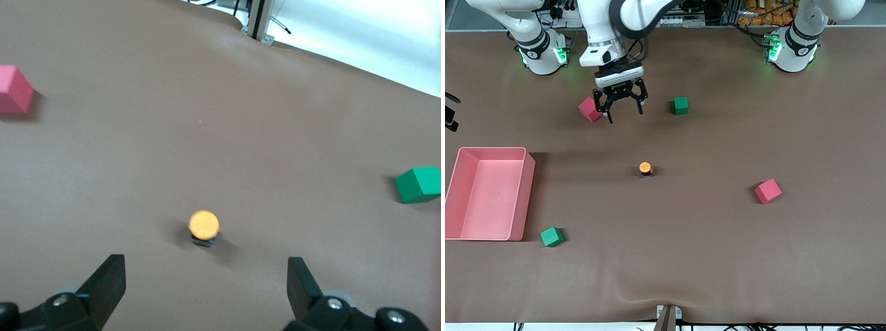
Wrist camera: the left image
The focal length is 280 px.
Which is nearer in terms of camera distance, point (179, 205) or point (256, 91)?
point (179, 205)

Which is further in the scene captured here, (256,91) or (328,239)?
(256,91)

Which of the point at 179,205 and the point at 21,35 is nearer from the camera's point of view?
the point at 179,205

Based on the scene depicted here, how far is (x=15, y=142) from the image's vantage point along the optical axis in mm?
481

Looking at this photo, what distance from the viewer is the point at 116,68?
57.3cm

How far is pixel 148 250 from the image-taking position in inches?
16.54

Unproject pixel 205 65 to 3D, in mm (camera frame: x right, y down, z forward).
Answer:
(-31, -214, 595)

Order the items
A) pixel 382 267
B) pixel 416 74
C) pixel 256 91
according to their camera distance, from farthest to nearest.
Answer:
pixel 416 74
pixel 256 91
pixel 382 267

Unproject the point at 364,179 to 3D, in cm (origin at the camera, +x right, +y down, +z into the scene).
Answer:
(26.7, 2.6, 50.5)

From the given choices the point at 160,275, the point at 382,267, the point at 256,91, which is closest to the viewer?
the point at 160,275

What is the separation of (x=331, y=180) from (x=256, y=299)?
246mm

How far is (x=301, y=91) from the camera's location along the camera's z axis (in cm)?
58.5

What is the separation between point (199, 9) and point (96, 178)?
0.479 metres

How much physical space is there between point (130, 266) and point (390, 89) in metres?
0.639

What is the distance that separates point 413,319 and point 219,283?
1.128ft

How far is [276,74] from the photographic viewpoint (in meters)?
0.599

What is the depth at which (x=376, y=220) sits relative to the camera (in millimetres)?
472

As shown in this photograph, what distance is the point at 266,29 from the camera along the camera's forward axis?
2.032ft

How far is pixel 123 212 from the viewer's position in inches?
17.45

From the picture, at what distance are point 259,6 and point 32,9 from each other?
1.668ft

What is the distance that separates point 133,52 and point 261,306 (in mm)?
549

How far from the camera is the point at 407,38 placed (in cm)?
71.4

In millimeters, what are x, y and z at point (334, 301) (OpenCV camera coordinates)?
(43, 52, 103)
